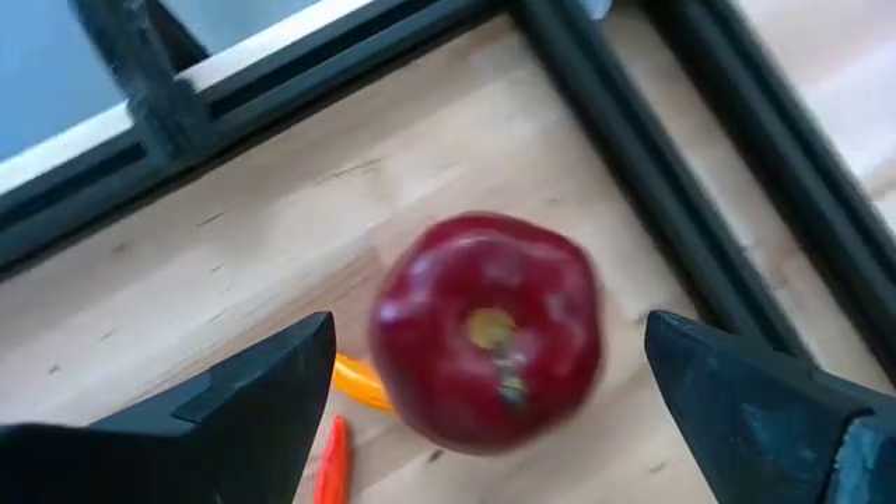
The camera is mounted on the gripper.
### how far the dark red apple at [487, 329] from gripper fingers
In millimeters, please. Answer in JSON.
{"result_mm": 3}

